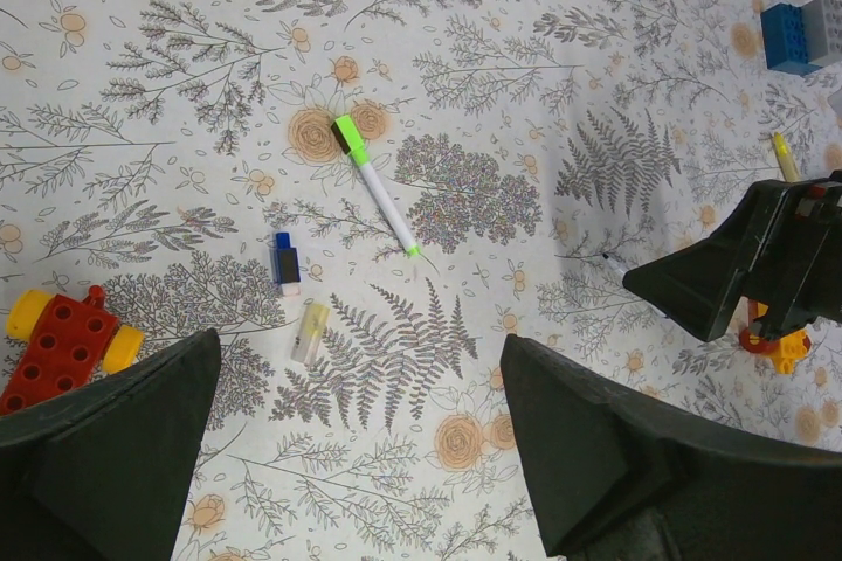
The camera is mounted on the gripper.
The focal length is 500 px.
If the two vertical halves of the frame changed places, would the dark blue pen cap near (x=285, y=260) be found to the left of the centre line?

no

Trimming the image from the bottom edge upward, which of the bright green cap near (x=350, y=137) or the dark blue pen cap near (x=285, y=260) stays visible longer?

the bright green cap

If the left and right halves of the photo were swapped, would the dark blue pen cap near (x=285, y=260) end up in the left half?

no

